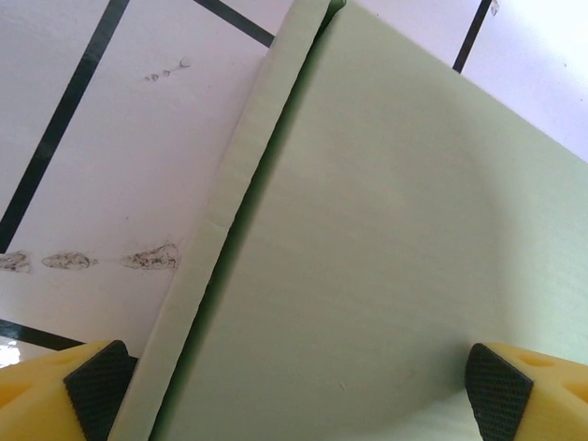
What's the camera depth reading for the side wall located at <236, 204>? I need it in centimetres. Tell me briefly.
Roughly 8.8 cm from the viewpoint.
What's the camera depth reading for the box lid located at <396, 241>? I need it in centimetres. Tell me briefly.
Roughly 10.3 cm from the viewpoint.
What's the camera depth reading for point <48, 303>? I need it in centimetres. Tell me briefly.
Roughly 9.5 cm from the viewpoint.
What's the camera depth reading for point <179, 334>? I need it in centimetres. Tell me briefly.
Roughly 8.4 cm from the viewpoint.
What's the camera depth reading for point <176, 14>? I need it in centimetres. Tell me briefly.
Roughly 9.9 cm from the viewpoint.
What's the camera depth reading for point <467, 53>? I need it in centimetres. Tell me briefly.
Roughly 13.1 cm from the viewpoint.
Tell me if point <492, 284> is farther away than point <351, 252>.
yes
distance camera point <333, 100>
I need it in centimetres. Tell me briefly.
Close to 9.8 cm.
